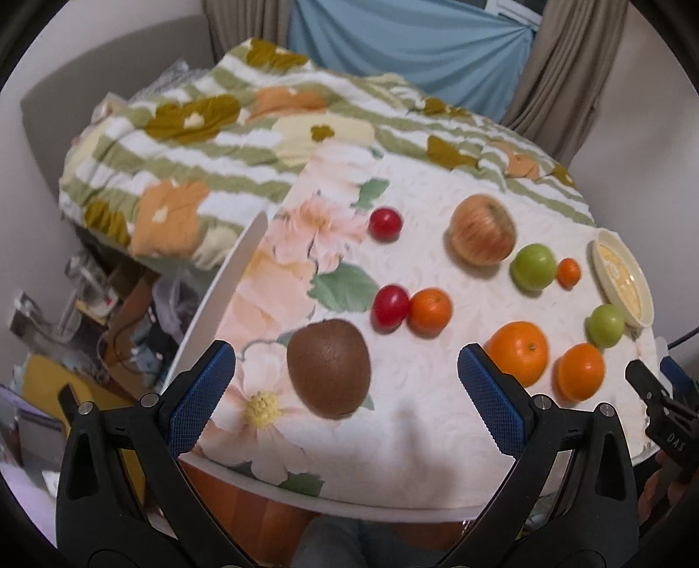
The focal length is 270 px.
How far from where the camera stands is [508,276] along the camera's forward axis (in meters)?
0.258

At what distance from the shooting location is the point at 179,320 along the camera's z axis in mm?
545

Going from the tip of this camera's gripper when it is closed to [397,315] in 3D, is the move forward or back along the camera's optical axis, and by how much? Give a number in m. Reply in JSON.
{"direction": "forward", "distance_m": 0.064}

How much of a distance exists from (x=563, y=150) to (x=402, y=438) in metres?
1.663

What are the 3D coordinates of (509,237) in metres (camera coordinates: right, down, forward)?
(0.150, -0.029, 0.216)

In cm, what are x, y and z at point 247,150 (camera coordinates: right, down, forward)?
(-26.6, -31.0, 62.8)

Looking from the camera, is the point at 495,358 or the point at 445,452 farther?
the point at 495,358

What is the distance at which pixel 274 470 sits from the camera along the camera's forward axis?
127 millimetres

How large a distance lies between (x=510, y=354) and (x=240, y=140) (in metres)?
0.774

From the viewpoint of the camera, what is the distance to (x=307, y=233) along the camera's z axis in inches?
9.93

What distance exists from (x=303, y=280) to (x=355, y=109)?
77.8 centimetres

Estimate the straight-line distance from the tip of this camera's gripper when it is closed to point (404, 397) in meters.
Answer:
0.087

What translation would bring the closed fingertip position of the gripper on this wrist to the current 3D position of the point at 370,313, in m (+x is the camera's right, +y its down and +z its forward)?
(0.019, 0.002, 0.084)

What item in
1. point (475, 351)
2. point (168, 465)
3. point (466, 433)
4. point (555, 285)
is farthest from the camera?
point (555, 285)

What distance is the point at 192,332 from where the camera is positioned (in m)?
0.145

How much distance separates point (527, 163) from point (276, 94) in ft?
3.043

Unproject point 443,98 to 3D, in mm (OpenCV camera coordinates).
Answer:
(546, -973, 1250)

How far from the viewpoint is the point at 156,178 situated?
53.8cm

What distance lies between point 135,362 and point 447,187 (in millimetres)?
860

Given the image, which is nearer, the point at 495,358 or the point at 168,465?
the point at 168,465

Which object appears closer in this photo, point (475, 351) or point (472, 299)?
point (475, 351)

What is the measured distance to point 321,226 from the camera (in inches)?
10.24

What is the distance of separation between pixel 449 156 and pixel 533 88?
37.84 inches

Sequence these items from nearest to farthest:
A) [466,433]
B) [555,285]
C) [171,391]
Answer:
[171,391], [466,433], [555,285]

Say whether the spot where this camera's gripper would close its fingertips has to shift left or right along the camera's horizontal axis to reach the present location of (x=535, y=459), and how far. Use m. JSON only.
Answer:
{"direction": "right", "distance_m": 0.047}

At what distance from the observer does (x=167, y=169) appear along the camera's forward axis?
555mm

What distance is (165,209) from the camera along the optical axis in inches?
19.49
